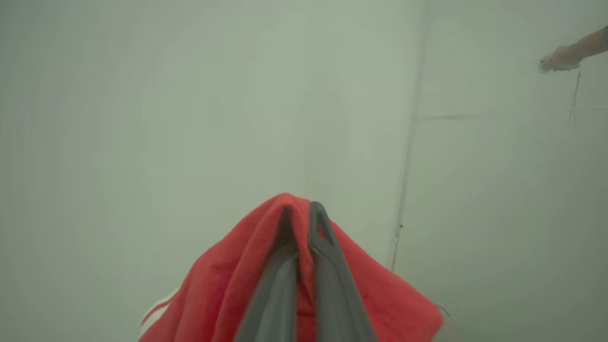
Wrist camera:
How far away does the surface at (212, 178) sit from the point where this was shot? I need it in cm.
45.3
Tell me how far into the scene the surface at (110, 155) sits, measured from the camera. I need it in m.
0.364
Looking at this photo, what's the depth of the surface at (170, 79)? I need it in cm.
37.9
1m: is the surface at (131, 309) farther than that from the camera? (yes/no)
no
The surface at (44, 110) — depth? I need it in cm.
30.8
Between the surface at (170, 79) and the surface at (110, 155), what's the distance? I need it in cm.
15.4
